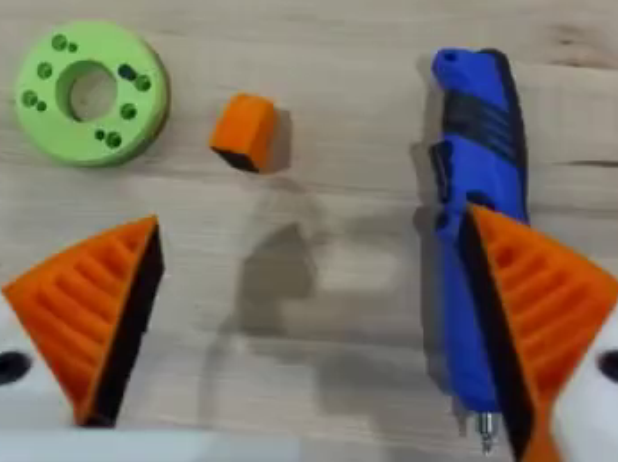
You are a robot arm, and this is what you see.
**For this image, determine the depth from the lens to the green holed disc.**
39.4 cm

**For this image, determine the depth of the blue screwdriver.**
36.3 cm

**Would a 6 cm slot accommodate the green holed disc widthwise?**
no

